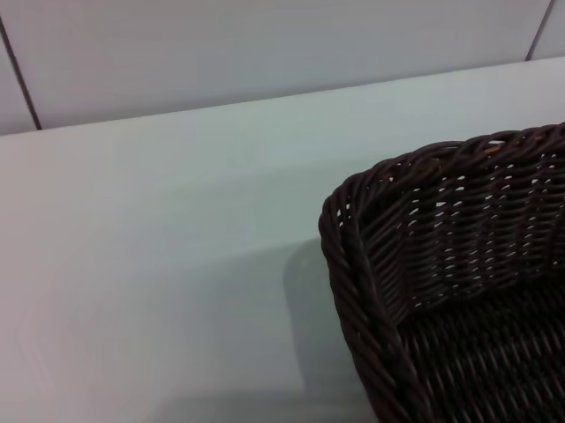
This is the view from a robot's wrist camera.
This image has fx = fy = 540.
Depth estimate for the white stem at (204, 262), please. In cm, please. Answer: This photo doesn't show any white stem.
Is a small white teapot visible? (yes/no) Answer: No.
Camera distance of the spot at pixel (281, 296) in cm? Answer: ~33.8 centimeters.
Where in the image do you see the brown basket, and how far from the camera (in cm)? Answer: (459, 292), 34.0 centimeters
